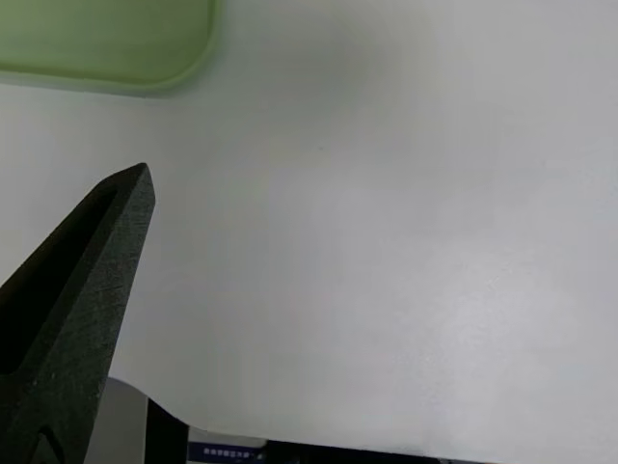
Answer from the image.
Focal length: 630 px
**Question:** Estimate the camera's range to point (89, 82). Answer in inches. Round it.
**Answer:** 12 inches.

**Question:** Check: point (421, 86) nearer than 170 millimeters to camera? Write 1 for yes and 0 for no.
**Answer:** 0

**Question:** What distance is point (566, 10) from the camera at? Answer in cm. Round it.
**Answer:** 28 centimeters.

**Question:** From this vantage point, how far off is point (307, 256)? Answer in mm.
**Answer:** 304 millimeters.

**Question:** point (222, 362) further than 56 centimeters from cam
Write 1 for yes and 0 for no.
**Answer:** 0

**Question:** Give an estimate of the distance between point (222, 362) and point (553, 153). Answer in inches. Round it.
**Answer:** 7 inches.

